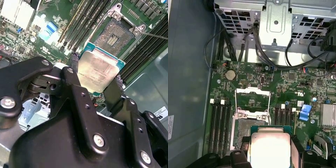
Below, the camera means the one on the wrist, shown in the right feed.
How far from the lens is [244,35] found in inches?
11.86

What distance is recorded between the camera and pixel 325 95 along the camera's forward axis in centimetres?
26.8

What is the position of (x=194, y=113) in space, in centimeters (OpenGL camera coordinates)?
(-9.5, -5.0, -23.8)

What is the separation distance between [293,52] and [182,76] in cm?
21.7

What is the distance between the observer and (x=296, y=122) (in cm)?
26.8

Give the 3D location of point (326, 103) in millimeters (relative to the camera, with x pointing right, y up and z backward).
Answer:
(148, -39, -264)

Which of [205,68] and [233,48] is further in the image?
[233,48]

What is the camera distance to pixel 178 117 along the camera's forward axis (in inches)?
7.58

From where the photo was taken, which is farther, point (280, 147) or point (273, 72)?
point (273, 72)

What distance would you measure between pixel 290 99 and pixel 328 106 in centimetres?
7.3

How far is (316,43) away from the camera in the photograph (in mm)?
295

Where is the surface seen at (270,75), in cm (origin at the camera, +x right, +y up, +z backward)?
(3.7, 1.7, -28.1)

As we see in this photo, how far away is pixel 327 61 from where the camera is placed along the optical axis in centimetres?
28.6

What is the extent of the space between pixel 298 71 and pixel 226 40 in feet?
0.538

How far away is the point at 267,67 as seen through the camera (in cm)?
28.2

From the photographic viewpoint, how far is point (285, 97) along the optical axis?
27.5 cm

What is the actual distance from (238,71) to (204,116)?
111 mm

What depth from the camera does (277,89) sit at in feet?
0.902

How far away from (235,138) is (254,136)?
5.50 inches

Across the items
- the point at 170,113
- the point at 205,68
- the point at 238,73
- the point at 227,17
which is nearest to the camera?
the point at 170,113

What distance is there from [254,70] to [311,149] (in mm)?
182

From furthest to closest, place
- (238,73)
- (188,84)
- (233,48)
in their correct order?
(233,48)
(238,73)
(188,84)
